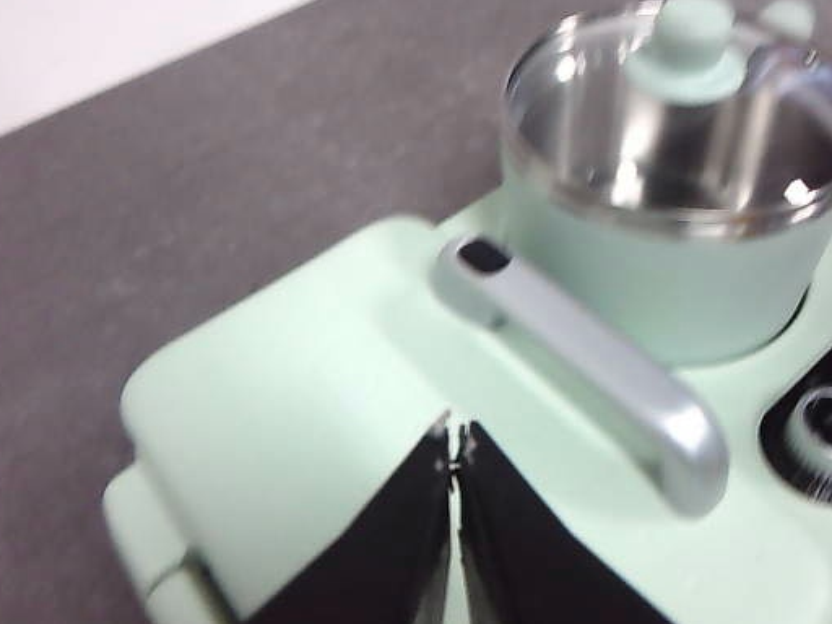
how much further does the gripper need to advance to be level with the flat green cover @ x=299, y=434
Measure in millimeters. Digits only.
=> 143
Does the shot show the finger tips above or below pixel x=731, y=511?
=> above
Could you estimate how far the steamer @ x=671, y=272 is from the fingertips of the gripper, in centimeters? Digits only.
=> 19.5
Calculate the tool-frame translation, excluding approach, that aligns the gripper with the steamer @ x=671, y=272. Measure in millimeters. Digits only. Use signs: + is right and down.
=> [85, 33]
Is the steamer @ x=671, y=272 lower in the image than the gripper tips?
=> no
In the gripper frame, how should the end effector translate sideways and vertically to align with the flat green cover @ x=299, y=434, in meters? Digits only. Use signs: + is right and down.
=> [-0.062, 0.090]
